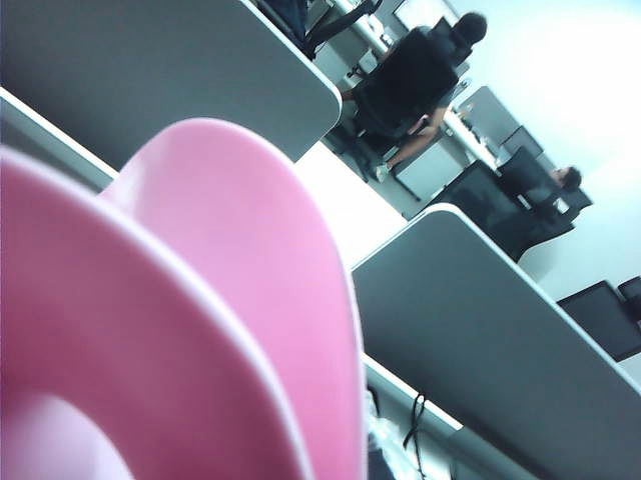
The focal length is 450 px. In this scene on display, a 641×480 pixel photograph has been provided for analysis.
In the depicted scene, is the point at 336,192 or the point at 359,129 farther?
the point at 359,129

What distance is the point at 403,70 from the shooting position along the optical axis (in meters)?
3.108

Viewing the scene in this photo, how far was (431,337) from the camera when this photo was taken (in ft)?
2.740

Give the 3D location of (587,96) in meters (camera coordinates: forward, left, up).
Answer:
(3.712, -2.118, 1.154)

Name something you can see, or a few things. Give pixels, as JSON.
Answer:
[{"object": "pink watering can", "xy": [200, 300]}]

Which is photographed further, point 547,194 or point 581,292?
point 581,292

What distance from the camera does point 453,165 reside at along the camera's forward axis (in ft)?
13.548

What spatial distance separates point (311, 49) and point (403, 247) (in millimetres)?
2191

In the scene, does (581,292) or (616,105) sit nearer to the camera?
(581,292)

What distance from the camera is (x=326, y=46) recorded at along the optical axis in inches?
146.40

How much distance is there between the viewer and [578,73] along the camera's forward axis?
3.671 m

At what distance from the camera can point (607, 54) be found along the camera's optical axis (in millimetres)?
3566

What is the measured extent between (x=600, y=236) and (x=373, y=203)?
2709mm

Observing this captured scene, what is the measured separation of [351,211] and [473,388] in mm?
570

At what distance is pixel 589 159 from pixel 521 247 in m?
2.243

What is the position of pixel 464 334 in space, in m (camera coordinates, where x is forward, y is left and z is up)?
(0.823, -0.249, -0.173)

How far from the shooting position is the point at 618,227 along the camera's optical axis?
10.852 ft

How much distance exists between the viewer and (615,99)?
12.007ft
